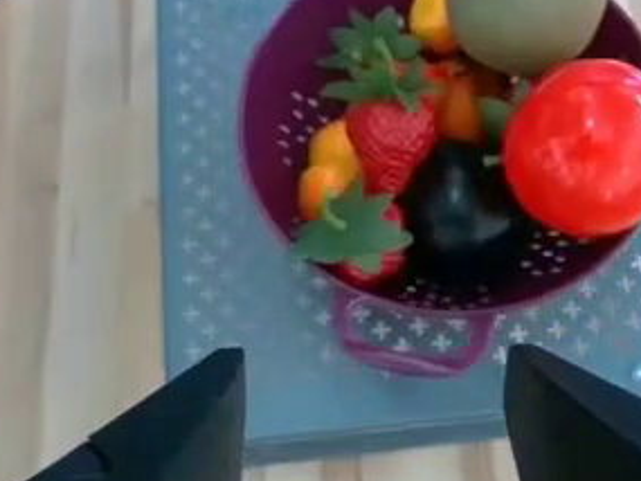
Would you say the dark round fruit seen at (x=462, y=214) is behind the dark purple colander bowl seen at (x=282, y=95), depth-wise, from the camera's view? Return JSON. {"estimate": false}
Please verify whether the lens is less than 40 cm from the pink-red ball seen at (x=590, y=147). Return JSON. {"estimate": true}
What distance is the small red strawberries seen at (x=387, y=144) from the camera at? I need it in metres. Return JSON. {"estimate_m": 0.24}
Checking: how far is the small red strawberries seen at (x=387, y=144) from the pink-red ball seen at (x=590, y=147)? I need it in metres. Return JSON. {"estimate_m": 0.06}
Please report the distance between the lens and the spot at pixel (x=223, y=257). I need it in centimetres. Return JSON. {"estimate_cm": 32}
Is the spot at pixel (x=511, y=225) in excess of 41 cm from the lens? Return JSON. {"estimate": false}
